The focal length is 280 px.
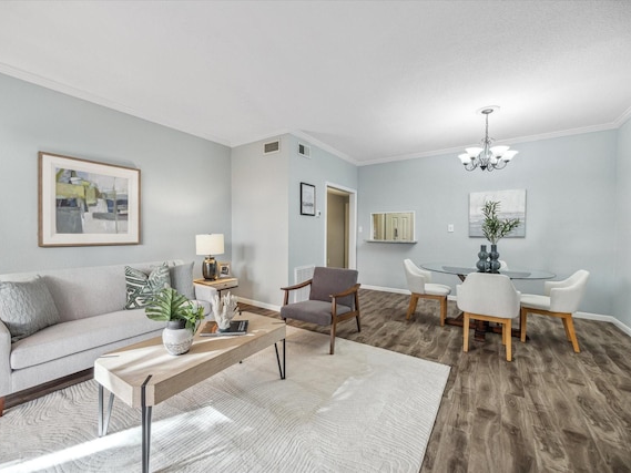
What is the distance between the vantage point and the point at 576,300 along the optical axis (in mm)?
2862

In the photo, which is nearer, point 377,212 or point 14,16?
point 14,16

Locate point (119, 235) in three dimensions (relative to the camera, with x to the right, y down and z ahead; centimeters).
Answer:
(-230, -1, 318)

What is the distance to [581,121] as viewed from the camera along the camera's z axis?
3.83 metres

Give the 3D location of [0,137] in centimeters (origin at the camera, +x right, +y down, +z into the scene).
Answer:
(-284, -89, 239)

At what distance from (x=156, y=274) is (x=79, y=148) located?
1.59 m

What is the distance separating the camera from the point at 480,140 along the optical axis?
4.49 meters

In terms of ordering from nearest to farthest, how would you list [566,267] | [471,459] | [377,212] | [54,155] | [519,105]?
[471,459]
[54,155]
[519,105]
[566,267]
[377,212]

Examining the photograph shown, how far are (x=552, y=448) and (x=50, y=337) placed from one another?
322 centimetres

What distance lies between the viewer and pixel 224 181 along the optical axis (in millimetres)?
4521

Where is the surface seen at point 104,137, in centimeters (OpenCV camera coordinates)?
(-240, -112, 307)

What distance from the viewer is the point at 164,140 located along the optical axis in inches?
144

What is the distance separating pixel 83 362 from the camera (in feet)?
6.63

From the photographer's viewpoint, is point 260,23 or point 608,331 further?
point 608,331

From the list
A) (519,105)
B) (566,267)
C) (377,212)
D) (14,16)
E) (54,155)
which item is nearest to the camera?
(14,16)

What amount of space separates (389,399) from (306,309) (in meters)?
1.08

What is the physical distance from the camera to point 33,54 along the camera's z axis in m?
2.26

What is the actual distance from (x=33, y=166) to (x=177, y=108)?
1.56m

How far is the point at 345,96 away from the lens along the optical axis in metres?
3.08

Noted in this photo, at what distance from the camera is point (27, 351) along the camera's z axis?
5.73 ft

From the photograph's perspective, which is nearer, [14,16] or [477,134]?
[14,16]

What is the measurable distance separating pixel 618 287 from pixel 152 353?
5329 mm

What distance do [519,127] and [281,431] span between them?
4.67 metres
